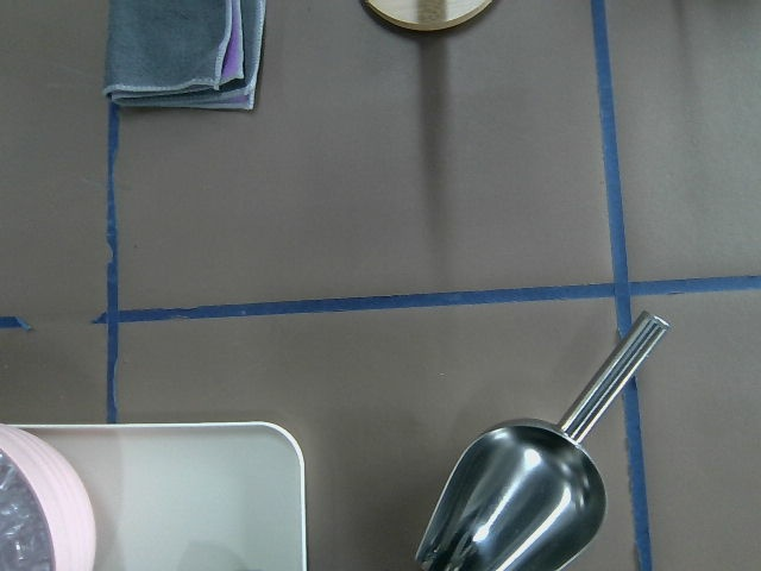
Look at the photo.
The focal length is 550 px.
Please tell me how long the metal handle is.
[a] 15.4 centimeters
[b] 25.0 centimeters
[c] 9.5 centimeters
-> [c] 9.5 centimeters
